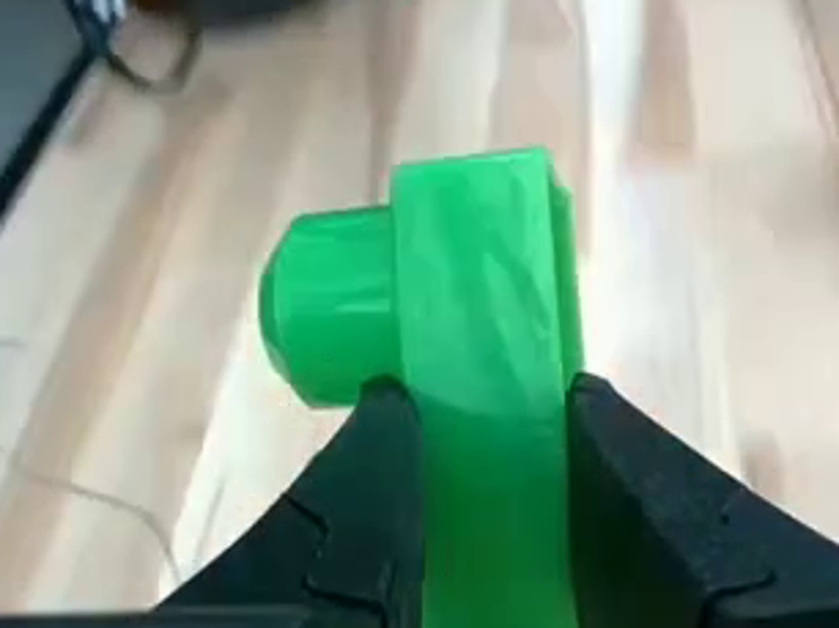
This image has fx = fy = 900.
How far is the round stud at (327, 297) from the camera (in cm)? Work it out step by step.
Actual size: about 2.7 cm
Opposite edges: (323, 211), (332, 403)
Size in the image = sqrt((332 - 323)^2 + (403 - 211)^2) = 192 px
Depth = focal length * actual size / size in the image = 900 * 2.7 / 192 = 12.7 cm
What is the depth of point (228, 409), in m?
0.323
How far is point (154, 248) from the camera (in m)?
0.390
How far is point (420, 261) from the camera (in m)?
0.110
